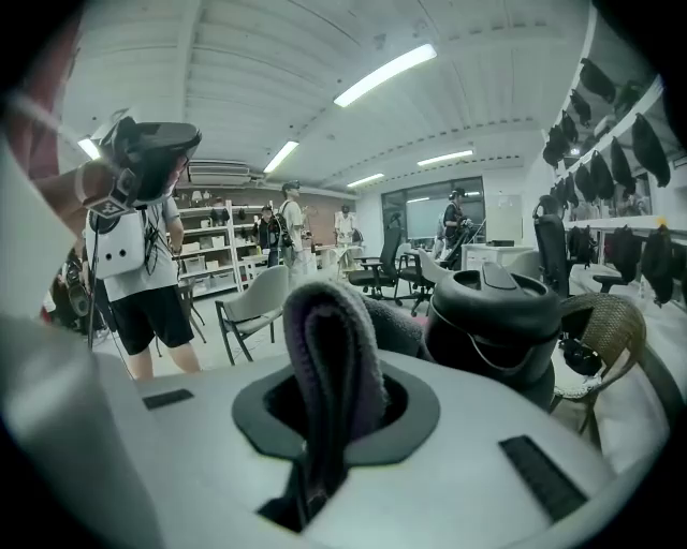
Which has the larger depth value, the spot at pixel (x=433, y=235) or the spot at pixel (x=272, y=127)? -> spot at pixel (x=433, y=235)
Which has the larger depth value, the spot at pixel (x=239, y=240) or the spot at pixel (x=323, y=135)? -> spot at pixel (x=239, y=240)
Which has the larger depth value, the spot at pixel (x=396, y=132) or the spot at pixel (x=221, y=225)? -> spot at pixel (x=221, y=225)
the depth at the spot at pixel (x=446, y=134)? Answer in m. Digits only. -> 2.32
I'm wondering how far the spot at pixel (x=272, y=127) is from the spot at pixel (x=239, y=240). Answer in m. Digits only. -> 2.41
